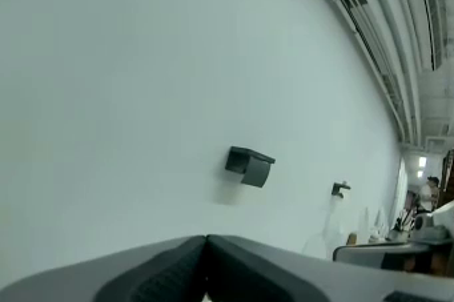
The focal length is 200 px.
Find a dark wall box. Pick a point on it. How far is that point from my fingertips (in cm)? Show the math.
Where the fingertips would meet: at (216, 231), depth ≈ 11.0 cm
Dark wall box: at (249, 165), depth ≈ 73.4 cm
Ahead = object depth − fingertip depth = 73.4 − 11.0 = 62.4 cm
Right of the fingertips ≈ 16.8 cm
Down from the fingertips ≈ 4.5 cm
Distance = √(ahead² + right² + down²) = √(62.4² + 16.8² + 4.5²) = 64.8 cm
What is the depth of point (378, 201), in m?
2.503
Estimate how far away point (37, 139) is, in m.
0.468
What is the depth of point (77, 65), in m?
0.513
